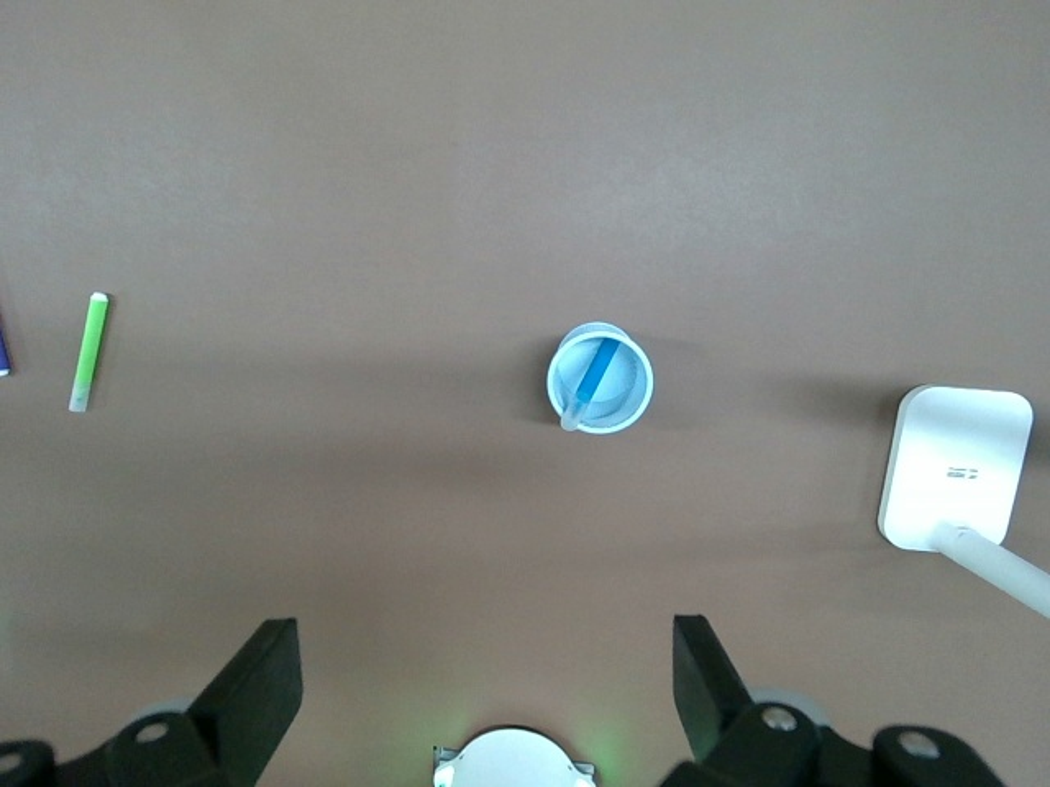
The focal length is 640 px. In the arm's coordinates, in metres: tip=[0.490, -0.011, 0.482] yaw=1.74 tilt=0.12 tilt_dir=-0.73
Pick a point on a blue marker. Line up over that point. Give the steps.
Blue marker: at (575, 413)
Spot straight below the gripper: (554, 378)
Error right in the picture: about 0.018 m
Error up in the picture: about -0.033 m
Picture right, in the arm's axes = (cos(yaw), sin(yaw)) = (cos(1.74), sin(1.74)) = (-0.168, 0.986)
Picture up, in the arm's axes = (-sin(yaw), cos(yaw)) = (-0.986, -0.168)
Move = error right * picture right + error up * picture up = 0.018 * (-0.168, 0.986) + (-0.033) * (-0.986, -0.168) = (0.030, 0.023) m
New position = tip + move = (0.490, -0.011) + (0.030, 0.023) = (0.520, 0.012) m
Length of the move = sqrt(0.030^2 + 0.023^2) = 0.038 m
Lined up before moving (within 0.02 m)? 0.038 >= 0.02, so no
